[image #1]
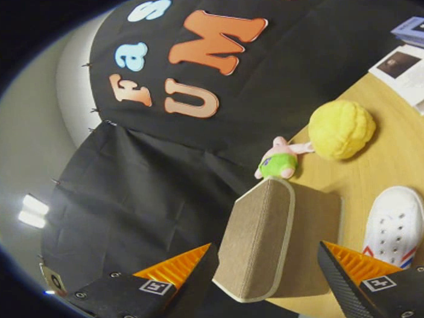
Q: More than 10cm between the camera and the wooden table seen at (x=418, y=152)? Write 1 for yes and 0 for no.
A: 1
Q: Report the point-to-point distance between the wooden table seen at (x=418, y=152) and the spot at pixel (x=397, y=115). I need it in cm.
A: approximately 11.8cm
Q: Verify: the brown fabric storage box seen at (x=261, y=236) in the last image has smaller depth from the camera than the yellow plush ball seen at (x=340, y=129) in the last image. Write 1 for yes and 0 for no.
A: 1
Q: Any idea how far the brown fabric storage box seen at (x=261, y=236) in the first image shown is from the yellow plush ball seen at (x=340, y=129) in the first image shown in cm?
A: approximately 25.7cm
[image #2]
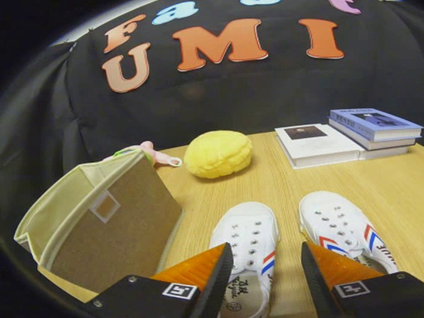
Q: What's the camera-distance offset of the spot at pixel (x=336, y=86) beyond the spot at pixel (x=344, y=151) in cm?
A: approximately 27.0cm
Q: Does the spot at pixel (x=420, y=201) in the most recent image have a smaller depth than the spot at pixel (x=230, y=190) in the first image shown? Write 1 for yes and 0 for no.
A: 1
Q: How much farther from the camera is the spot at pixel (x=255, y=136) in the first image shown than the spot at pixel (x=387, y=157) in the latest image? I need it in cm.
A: 66.4cm
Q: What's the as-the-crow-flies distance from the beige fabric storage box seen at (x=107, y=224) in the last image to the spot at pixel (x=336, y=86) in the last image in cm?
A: approximately 87.5cm
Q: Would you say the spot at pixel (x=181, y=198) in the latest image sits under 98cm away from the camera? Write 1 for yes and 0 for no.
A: 1
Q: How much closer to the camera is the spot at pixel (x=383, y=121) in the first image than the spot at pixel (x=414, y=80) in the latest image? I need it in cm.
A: 20.3cm
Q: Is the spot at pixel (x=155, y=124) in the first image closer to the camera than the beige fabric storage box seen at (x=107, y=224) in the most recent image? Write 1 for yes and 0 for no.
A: 0
